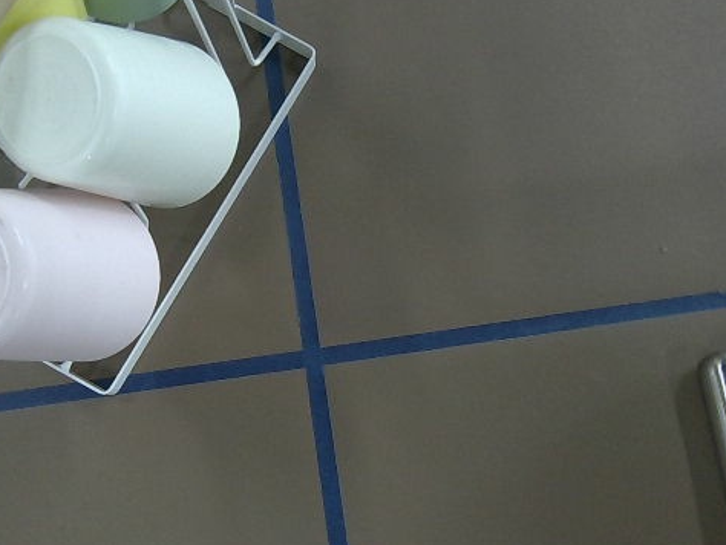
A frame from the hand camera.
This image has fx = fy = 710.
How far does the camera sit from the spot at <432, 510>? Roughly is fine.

Around 38 centimetres.

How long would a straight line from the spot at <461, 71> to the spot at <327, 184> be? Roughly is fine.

Somewhere around 11 centimetres.

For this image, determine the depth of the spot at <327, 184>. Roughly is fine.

41 centimetres from the camera.

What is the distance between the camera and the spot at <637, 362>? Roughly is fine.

The spot at <637, 362> sits about 40 centimetres away.

